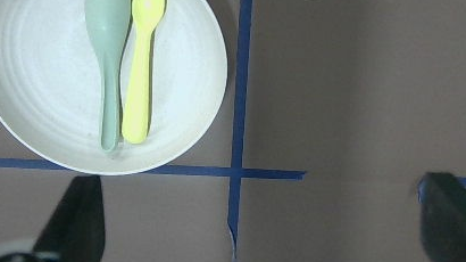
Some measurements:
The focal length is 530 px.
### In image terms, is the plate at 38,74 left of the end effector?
yes

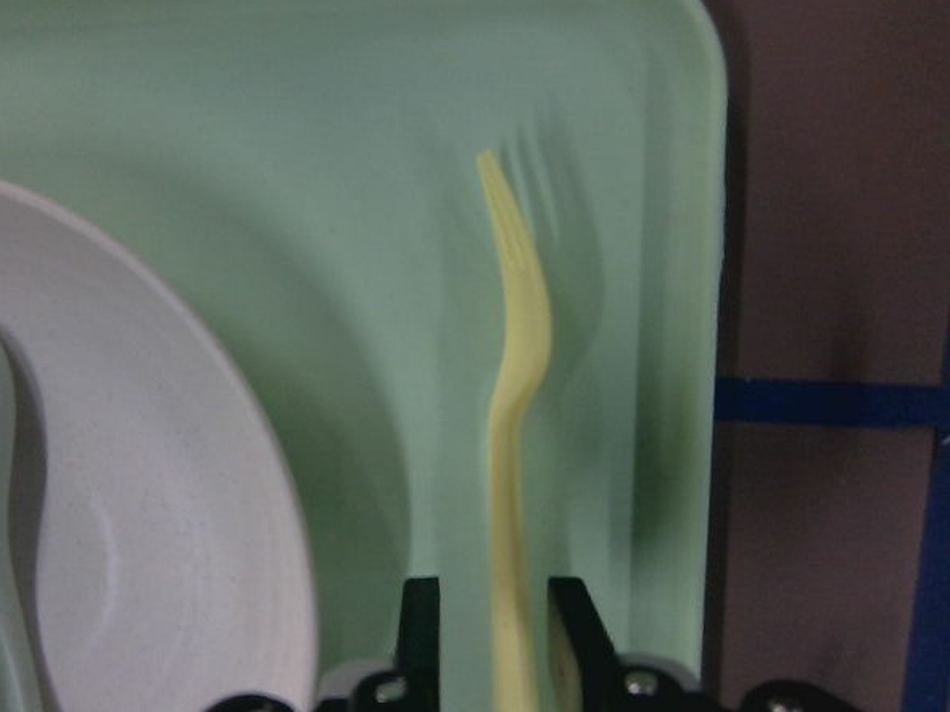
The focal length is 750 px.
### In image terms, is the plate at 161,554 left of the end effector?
yes

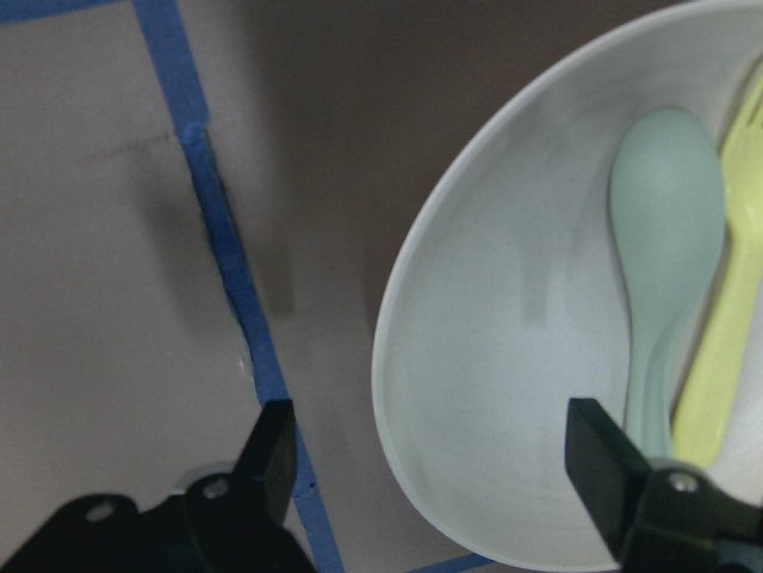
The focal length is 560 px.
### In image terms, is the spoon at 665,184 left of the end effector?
no

